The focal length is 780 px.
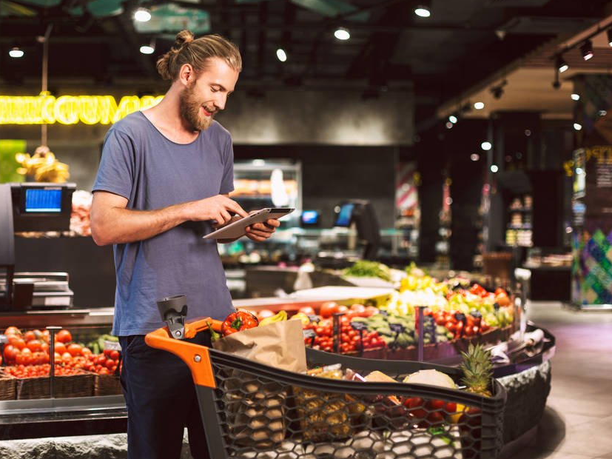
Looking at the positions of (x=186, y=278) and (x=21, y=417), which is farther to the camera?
(x=21, y=417)

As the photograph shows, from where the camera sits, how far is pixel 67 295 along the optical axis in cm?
397

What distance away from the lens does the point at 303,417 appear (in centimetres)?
166

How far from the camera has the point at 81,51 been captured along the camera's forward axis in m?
14.1

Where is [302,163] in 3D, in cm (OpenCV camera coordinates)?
(-7, -127, 1509)

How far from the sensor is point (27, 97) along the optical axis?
13.1 m

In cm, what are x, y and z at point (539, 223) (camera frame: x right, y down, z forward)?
(482, -13, 1637)

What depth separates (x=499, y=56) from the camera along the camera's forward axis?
13990 millimetres

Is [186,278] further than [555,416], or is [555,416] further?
[555,416]

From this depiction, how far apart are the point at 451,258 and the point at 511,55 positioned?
8958mm

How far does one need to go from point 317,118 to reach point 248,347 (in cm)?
1289

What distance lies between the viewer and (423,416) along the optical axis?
5.79 ft

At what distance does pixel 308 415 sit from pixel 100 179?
0.83 meters

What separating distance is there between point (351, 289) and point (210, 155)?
4.12 meters

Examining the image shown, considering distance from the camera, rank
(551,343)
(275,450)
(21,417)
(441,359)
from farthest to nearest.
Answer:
(551,343), (441,359), (21,417), (275,450)

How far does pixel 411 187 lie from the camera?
32.8m

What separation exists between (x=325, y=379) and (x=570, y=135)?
18655 millimetres

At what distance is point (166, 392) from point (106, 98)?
38.3ft

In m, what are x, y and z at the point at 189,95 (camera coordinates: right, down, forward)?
(-0.31, -0.36, 2.08)

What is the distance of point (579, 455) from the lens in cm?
459

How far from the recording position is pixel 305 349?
195cm

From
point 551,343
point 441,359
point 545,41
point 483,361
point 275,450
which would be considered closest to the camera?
point 275,450

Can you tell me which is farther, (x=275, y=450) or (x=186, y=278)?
(x=186, y=278)
